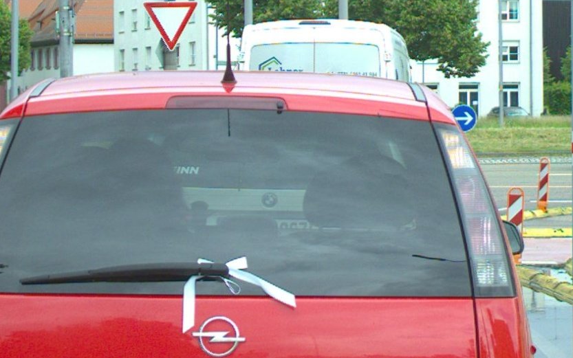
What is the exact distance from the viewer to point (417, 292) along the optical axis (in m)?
5.67

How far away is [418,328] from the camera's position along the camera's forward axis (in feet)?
18.7

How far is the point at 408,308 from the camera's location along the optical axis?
18.9 ft

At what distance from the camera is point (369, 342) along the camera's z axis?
222 inches

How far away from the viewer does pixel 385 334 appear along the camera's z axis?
5.64 metres

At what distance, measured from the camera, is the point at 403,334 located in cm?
565

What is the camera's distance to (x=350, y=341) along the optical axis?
5612 millimetres

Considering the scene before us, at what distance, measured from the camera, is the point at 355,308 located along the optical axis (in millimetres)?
5776

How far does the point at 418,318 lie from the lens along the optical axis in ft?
18.6
